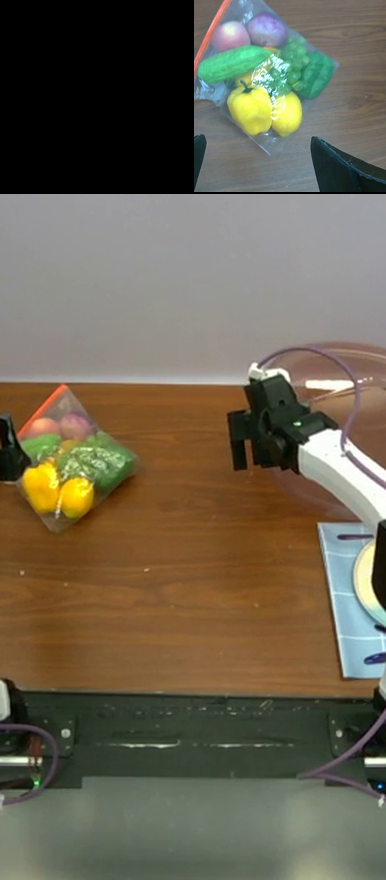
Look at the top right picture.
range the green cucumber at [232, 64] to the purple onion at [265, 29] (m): 0.09
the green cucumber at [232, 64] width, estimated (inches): 2
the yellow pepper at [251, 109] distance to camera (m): 0.29
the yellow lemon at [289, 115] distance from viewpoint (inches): 12
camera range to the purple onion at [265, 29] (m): 0.32
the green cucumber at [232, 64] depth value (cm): 29
